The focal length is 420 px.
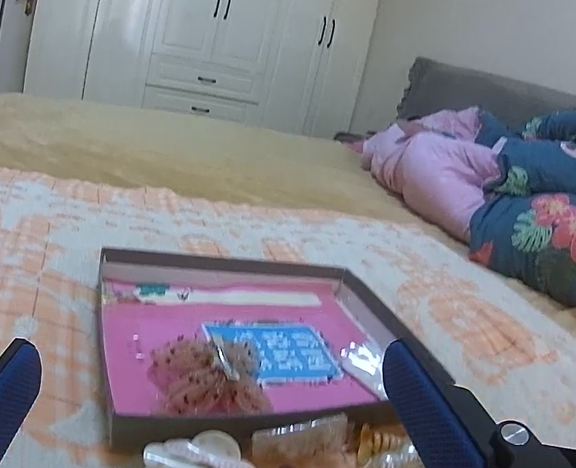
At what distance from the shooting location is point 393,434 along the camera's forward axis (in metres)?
0.33

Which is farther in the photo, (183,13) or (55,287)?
(183,13)

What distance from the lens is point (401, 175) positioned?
1192 millimetres

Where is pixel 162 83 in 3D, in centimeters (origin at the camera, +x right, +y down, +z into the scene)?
(-79.4, -99.2, 253.7)

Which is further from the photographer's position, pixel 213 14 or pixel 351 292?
pixel 213 14

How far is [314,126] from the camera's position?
10.220 feet

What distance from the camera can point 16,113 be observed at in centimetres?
103.2

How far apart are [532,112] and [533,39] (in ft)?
1.70

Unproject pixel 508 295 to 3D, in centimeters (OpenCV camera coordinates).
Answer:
(42.1, 11.4, 71.5)

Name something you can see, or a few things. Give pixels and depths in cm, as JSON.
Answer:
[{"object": "shallow cardboard box", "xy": [337, 272], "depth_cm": 53.4}]

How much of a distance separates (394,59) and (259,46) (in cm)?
96.7

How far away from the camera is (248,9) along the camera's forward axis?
8.397 feet

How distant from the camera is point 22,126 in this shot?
91.7cm

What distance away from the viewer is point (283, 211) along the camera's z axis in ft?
2.59

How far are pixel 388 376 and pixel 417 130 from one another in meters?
1.26

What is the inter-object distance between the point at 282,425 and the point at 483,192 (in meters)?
0.92

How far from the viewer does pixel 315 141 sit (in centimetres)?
197.5

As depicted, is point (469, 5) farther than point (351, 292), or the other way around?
point (469, 5)
